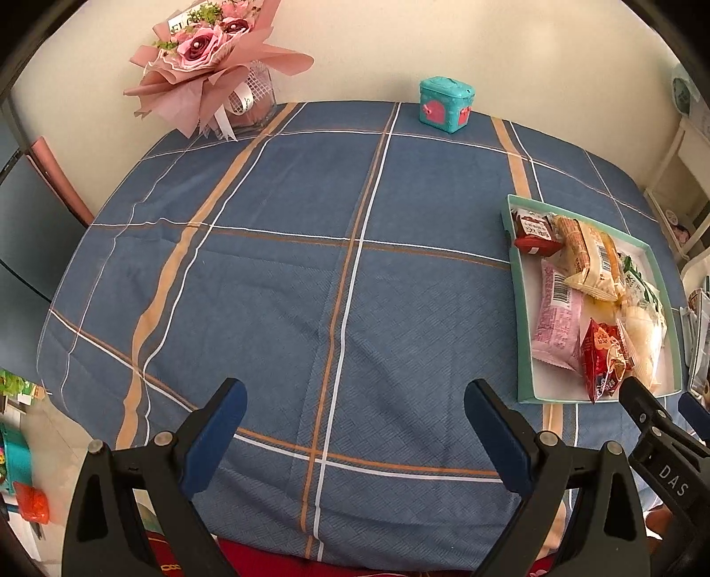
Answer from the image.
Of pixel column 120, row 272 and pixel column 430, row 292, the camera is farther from pixel column 120, row 272.
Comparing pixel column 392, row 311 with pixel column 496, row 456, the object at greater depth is pixel column 392, row 311.
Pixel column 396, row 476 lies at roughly 17.7cm from the camera.
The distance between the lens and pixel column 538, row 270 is 24.2cm.
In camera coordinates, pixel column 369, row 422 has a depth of 19.9cm.
